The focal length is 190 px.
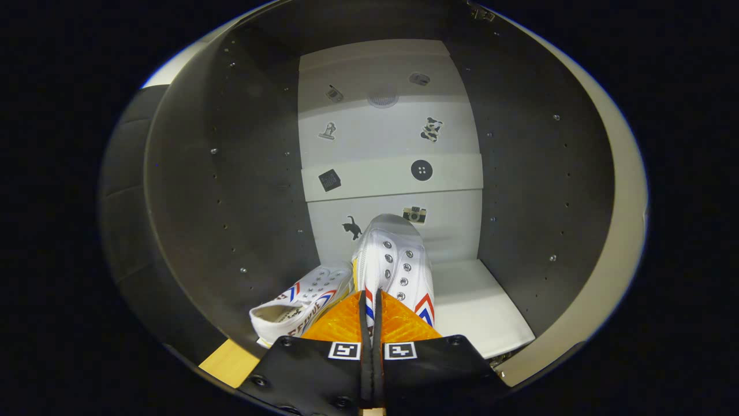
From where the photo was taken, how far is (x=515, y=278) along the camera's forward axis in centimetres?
20.2

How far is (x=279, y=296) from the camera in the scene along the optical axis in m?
0.214

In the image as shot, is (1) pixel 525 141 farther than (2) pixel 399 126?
No

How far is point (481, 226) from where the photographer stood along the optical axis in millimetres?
329

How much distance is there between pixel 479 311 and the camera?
19.9cm

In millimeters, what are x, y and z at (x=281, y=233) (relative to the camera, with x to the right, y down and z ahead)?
(-140, 31, 260)

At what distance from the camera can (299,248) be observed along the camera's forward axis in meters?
0.305

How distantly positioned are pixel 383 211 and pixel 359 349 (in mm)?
286

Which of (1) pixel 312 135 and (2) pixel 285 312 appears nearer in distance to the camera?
(2) pixel 285 312

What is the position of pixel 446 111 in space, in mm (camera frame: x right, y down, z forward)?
(133, -220, 282)

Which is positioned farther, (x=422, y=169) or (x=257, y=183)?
(x=422, y=169)

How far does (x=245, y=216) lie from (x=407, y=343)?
21.9 cm

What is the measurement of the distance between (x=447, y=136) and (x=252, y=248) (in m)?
0.362

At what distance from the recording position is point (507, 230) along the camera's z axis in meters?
0.234

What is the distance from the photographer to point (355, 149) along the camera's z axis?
1.035 ft

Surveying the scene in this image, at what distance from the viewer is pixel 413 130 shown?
299 mm

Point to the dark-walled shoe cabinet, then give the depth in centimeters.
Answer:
[230,190], 16.6 centimeters

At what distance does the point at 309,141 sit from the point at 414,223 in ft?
0.868
